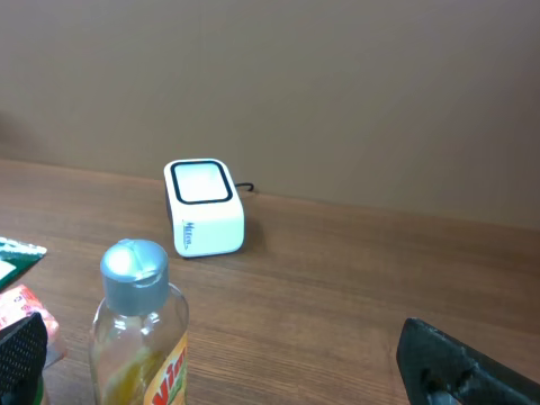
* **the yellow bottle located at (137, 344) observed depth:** 0.17 metres
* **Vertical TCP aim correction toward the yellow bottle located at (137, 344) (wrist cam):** Down
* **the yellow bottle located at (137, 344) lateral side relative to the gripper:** Left
